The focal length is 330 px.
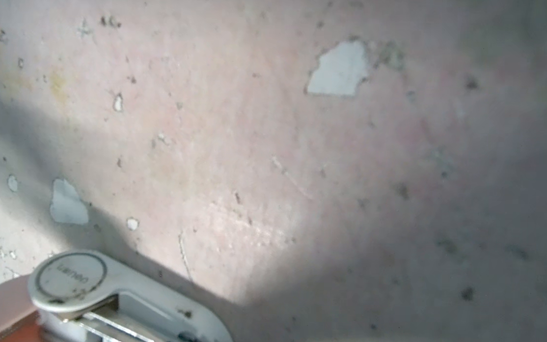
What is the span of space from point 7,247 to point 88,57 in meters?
0.103

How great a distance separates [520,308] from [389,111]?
0.139 ft

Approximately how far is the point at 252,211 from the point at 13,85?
0.095 m

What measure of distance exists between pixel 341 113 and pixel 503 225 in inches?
1.34

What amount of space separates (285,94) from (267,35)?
0.48 inches

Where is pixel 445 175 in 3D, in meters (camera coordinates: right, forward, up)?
(0.031, 0.069, -0.001)

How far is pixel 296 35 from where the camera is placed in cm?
7.0

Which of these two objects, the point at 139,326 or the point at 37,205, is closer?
the point at 139,326

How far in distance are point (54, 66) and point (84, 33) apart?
0.017 metres

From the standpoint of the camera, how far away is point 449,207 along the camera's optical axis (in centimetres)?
7.1

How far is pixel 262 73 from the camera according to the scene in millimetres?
74

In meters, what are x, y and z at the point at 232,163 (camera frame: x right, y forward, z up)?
(-0.011, 0.083, 0.002)

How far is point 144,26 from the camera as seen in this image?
80mm

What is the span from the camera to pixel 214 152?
0.083 meters

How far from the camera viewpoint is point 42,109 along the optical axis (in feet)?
0.329

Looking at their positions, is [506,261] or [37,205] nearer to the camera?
[506,261]

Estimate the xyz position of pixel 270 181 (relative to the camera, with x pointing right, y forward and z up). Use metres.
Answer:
(-0.002, 0.081, -0.002)

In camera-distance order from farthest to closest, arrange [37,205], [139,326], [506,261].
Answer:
[37,205], [139,326], [506,261]

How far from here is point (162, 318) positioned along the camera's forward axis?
0.299 ft

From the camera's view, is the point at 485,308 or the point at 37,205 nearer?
the point at 485,308

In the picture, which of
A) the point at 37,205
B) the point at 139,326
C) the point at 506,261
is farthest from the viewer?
the point at 37,205

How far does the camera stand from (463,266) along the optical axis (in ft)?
0.239

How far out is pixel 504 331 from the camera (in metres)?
0.074
